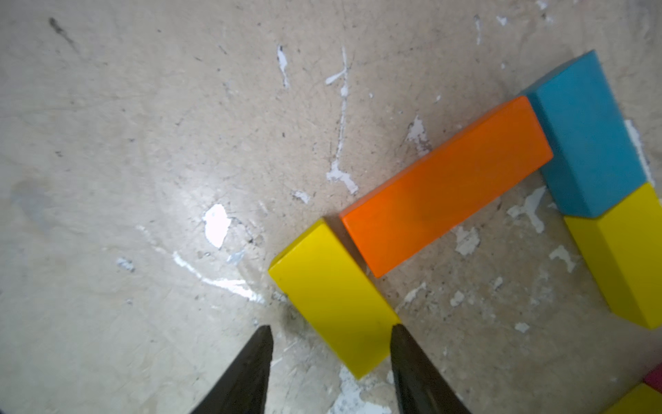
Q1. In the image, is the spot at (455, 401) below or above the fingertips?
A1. below

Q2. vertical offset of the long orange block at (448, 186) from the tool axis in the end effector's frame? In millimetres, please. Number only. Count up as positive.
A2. 52

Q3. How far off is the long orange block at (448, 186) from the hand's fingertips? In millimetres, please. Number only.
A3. 75

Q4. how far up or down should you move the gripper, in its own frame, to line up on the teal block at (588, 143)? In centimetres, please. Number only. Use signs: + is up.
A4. 6.6

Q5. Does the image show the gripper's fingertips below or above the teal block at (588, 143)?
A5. below

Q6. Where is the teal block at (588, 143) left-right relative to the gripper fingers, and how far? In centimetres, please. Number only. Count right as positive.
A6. 10.8

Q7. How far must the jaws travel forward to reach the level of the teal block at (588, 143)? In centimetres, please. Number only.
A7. 3.7

